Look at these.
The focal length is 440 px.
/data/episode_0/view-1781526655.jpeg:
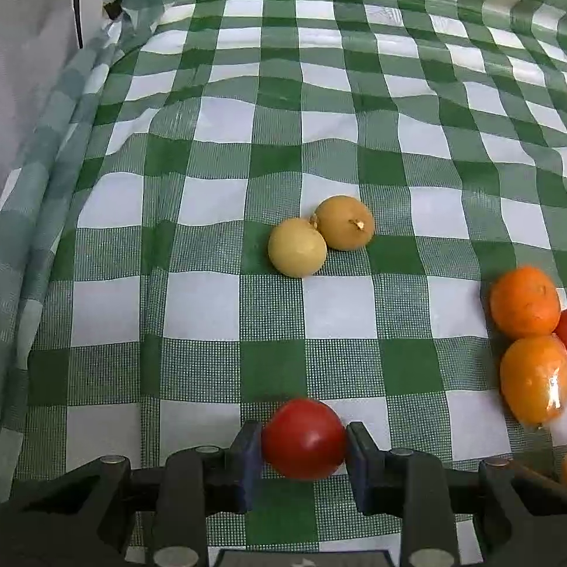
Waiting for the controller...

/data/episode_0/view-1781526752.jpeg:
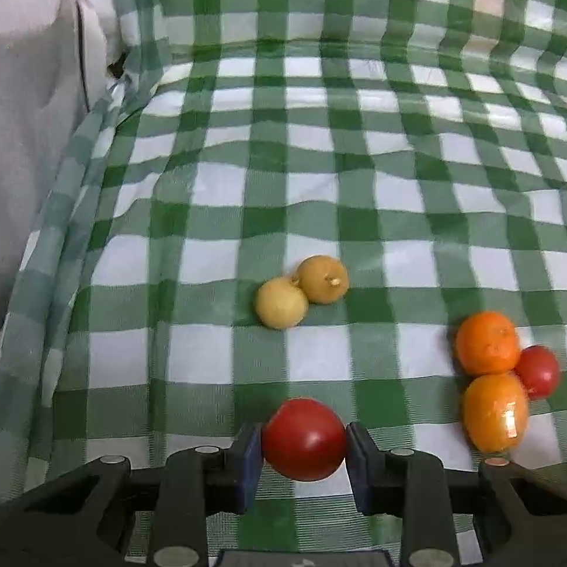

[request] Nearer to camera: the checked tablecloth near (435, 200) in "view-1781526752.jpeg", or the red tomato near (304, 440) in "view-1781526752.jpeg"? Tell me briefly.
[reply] Closer: the red tomato
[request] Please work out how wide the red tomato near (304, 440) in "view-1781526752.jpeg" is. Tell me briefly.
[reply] 2.9 cm
